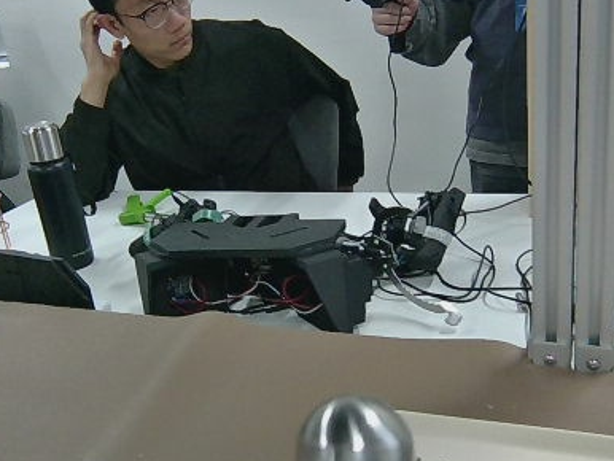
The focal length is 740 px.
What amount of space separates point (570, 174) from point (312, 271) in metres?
0.372

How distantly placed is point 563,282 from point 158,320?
415 millimetres

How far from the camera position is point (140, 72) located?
1530 mm

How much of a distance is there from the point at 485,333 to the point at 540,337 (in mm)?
289

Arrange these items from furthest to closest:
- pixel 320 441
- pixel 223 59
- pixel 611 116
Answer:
pixel 223 59 > pixel 611 116 > pixel 320 441

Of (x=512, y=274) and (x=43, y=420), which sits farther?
(x=512, y=274)

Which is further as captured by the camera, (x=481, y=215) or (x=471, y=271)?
(x=481, y=215)

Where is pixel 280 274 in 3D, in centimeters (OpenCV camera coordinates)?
(-3.4, 5.6, 94.5)

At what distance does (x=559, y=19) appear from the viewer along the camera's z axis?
1.709 ft

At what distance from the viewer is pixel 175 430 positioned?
59.5 cm

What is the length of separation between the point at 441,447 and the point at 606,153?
0.247m

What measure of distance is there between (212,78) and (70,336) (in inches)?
34.81

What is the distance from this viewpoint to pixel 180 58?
4.887 ft

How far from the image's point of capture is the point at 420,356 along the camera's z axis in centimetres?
65.4

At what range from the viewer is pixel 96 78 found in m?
1.527

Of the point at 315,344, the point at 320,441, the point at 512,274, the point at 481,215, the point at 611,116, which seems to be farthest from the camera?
the point at 481,215

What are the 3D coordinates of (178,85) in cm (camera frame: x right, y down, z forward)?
(-26.7, -30.4, 153.5)

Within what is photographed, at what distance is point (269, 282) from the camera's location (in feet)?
3.149

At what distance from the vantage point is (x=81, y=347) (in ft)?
2.454

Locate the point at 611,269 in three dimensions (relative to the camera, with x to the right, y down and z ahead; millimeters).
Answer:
(235, 30, 574)

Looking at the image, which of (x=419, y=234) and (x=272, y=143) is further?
(x=272, y=143)

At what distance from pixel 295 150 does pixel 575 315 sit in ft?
3.625

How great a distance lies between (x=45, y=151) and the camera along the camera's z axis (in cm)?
117.3
